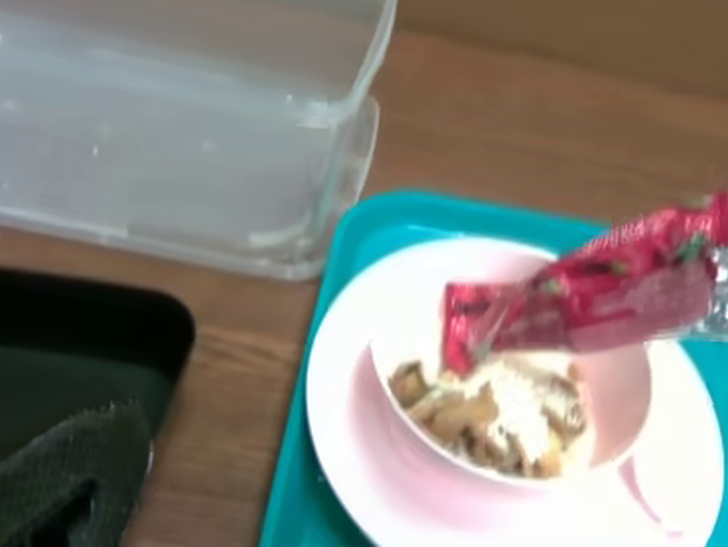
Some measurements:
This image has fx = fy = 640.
### If a printed copy of the photo were rotated by 180 degrees once, where would the red wrapper be, right or left?
left

### Relative to the red wrapper, does the gripper go away from or toward it when sliding slightly left in the camera's view?
away from

